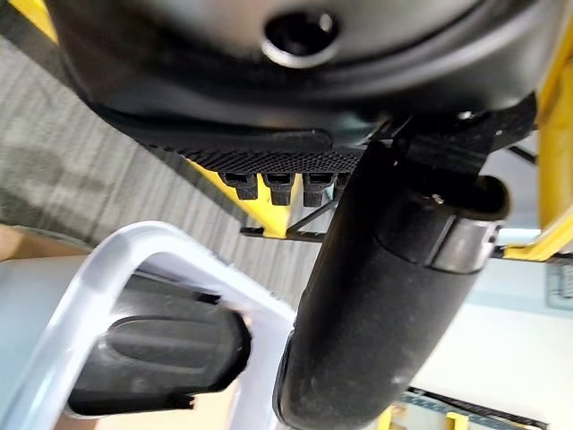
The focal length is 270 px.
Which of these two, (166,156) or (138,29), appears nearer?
(138,29)

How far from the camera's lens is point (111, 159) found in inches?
24.19

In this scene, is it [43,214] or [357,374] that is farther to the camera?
[43,214]

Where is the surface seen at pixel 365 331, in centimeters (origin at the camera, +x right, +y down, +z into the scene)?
(1.7, 2.6, 6.9)

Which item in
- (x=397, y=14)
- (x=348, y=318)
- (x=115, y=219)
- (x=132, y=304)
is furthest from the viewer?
(x=115, y=219)

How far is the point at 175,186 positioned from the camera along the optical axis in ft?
2.54

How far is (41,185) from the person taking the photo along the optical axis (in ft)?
1.67

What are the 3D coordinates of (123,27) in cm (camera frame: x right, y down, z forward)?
(-2.7, -3.1, 4.1)

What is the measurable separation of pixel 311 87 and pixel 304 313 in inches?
2.32

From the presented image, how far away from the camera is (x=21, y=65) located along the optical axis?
0.46 metres

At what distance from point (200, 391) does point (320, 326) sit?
378 mm

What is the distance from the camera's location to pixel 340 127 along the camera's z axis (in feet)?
0.18

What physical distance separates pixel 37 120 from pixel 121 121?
2.120 feet

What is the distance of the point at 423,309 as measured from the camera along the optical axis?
0.06m

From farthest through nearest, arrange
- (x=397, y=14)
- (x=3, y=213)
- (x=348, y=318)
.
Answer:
(x=3, y=213), (x=348, y=318), (x=397, y=14)

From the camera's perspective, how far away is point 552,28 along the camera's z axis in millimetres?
38

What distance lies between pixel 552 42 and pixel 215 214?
948 mm

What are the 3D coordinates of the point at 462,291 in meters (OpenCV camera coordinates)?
(0.038, 0.015, 0.064)

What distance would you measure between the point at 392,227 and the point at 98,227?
0.72m

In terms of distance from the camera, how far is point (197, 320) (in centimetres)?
36.0

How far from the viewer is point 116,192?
631mm

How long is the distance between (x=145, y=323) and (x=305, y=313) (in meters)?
0.29

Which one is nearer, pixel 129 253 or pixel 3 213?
pixel 129 253
